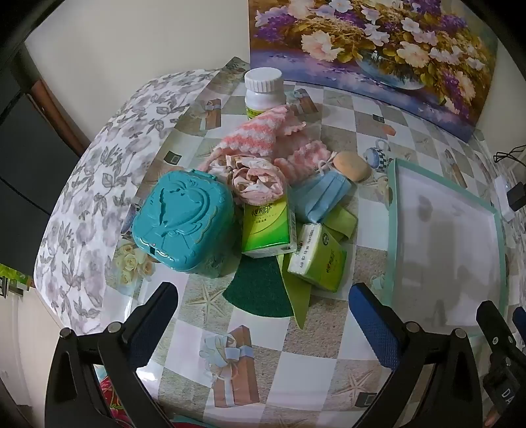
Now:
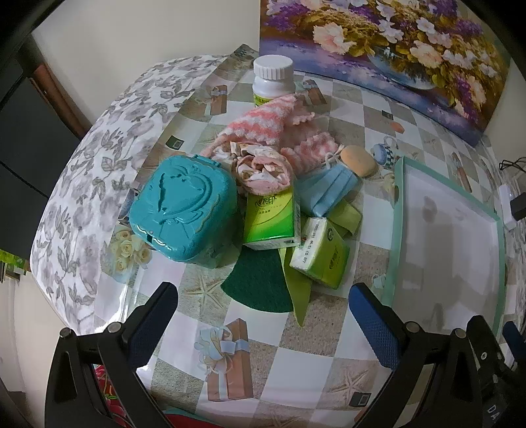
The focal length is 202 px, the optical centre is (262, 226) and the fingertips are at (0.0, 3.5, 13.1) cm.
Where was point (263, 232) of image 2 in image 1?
[261, 241]
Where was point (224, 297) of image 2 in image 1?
[227, 305]
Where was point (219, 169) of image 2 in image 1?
[216, 182]
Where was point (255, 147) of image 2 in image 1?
[249, 159]
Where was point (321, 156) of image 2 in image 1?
[314, 164]
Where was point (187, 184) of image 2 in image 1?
[186, 197]
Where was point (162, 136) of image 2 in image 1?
[160, 152]
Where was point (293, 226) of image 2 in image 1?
[289, 233]
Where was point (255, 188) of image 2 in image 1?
[251, 199]
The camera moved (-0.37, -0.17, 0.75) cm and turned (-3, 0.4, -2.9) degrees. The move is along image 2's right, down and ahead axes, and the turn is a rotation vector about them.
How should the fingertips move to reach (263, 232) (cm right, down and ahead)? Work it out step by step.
Match in image 1: (261, 241)
Lens distortion: small
Corrected for the turn = (261, 241) rotated by (3, -0.4, 2.9) degrees = (259, 230)
Parallax in x = 259 - 263 = -4 px, too small to triangulate
Depth by eye ≈ 16.2 cm
Right of the camera = (x - centre x) * depth / focal length = (263 - 262) * 16.2 / 202 = 0.1 cm
Down from the camera = (y - centre y) * depth / focal length = (232 - 226) * 16.2 / 202 = 0.5 cm
Offset = (right, down, depth) - fingertips = (0.1, 0.5, 16.2) - (0.0, 3.5, 13.1) = (0.1, -3.0, 3.1) cm
If I closed now, would that point be between the fingertips? no
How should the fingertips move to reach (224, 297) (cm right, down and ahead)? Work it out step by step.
Match in image 1: (227, 305)
Lens distortion: small
Corrected for the turn = (227, 305) rotated by (3, -0.4, 2.9) degrees = (223, 291)
Parallax in y = 291 - 297 = -6 px, too small to triangulate
Depth by eye ≈ 20.1 cm
Right of the camera ≈ -4.0 cm
Down from the camera ≈ 7.5 cm
Offset = (right, down, depth) - fingertips = (-4.0, 7.5, 20.1) - (0.0, 3.5, 13.1) = (-4.0, 4.0, 7.0) cm
If I closed now, would that point be between the fingertips? no
